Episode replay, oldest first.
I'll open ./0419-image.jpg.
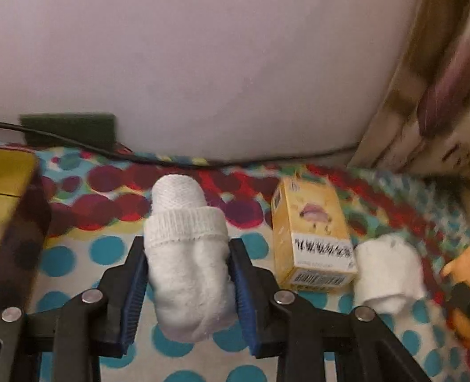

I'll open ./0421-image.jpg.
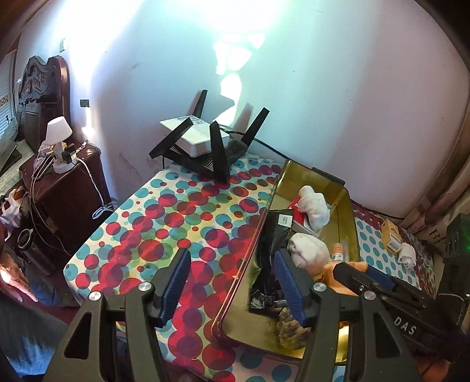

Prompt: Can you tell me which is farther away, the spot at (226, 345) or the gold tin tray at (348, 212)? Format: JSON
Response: {"estimate": "gold tin tray at (348, 212)"}

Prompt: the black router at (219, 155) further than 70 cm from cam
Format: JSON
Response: {"estimate": false}

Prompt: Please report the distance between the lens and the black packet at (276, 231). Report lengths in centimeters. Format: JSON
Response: {"estimate_cm": 22.9}

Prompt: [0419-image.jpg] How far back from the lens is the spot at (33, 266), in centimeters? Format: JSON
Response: {"estimate_cm": 12.9}

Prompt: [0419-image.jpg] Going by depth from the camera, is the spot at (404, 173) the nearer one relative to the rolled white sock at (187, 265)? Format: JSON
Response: {"estimate": false}

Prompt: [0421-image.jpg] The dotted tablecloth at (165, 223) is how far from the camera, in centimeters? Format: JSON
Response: {"estimate_cm": 23.9}

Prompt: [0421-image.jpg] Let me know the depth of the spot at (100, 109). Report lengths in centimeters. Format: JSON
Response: {"estimate_cm": 51.3}

